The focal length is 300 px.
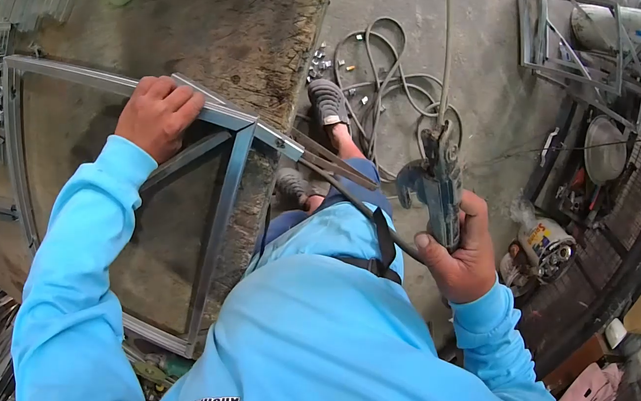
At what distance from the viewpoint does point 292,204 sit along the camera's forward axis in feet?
4.228

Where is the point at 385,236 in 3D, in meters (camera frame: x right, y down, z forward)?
(0.105, 0.057, 0.476)

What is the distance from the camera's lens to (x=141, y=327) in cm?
64.5

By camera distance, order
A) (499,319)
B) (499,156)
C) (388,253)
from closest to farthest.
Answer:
(499,319) < (388,253) < (499,156)

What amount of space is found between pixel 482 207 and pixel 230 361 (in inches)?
11.02

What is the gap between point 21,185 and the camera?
44.6 cm

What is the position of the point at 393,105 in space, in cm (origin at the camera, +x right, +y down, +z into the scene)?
(29.6, -36.7, 113.4)

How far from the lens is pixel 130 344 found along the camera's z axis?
77.4 centimetres

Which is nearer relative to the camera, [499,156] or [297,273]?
[297,273]

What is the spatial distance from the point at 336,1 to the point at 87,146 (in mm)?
930

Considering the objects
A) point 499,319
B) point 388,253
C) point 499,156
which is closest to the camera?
point 499,319

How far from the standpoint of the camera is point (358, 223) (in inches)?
20.38

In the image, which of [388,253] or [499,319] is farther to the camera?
[388,253]

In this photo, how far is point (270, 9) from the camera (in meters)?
0.352

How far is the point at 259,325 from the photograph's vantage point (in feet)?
0.951

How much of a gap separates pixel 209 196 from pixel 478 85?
3.490 ft

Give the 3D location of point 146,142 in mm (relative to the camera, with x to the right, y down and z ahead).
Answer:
(-204, -69, 312)

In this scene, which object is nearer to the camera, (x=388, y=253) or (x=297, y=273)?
(x=297, y=273)

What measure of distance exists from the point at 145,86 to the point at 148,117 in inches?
1.80

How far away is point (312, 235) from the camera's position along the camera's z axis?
0.519 meters

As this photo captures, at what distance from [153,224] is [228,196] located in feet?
0.707

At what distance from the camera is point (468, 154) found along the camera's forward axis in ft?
3.874

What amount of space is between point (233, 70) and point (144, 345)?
90.6 centimetres
